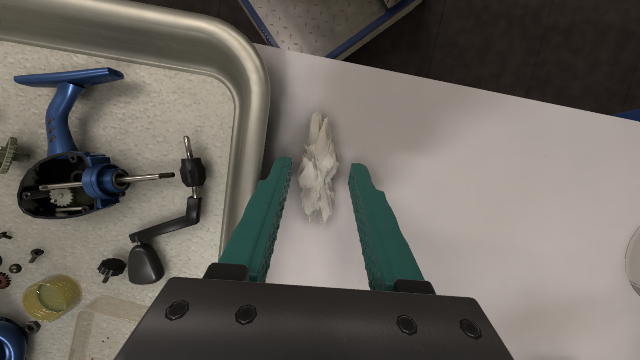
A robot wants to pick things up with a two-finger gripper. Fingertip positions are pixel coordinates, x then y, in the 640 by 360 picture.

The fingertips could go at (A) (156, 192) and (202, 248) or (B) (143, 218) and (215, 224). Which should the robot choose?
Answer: A

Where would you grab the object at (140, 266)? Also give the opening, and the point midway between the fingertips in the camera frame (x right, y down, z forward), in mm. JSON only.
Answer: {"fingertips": [[154, 204], [211, 236]], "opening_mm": 46, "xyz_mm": [-100, 30, 172]}

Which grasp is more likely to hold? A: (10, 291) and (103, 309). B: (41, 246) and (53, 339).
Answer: B

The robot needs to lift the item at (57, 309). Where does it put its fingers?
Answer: [[44, 246], [72, 339]]

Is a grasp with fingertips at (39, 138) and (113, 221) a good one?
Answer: Yes

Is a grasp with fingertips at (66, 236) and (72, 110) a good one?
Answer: No

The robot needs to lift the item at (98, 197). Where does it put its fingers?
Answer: [[43, 142], [111, 134]]

